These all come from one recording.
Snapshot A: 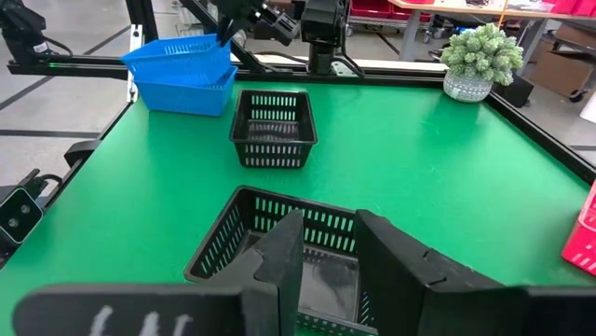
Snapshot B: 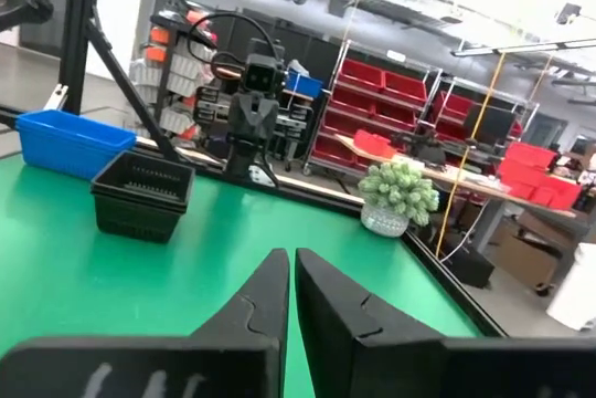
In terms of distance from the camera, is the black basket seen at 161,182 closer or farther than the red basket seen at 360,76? Closer.
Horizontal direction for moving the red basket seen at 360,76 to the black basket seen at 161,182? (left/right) Left.
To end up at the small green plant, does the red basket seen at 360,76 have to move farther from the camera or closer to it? Closer.
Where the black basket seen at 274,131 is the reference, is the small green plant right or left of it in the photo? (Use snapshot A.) Right.
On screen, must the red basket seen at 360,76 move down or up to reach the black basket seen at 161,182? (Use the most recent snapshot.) Down.
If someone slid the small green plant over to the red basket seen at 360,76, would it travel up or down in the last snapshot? Up.
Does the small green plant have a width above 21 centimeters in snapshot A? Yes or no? No.
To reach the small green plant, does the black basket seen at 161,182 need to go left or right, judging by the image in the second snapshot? Right.
